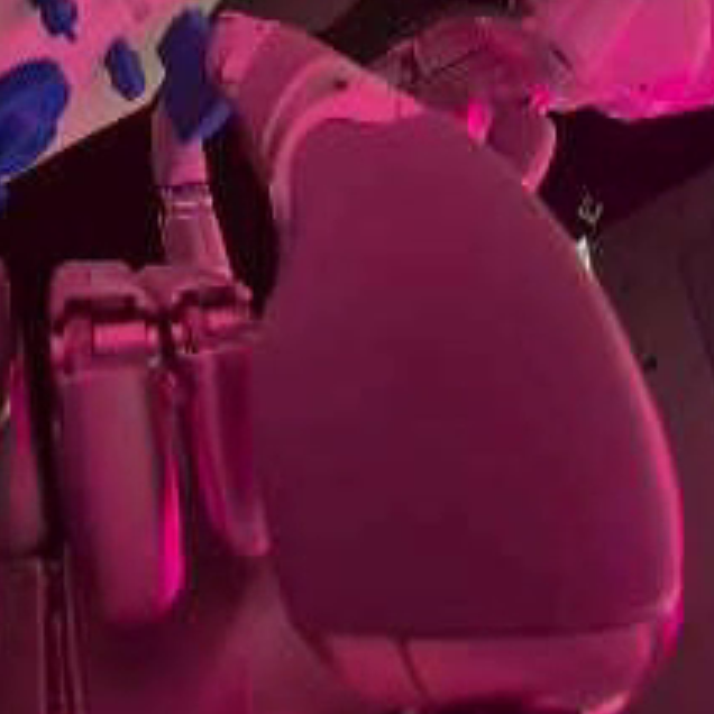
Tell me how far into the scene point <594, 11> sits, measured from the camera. 18.7 centimetres
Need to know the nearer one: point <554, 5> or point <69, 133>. point <554, 5>
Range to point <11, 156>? 15.3 centimetres
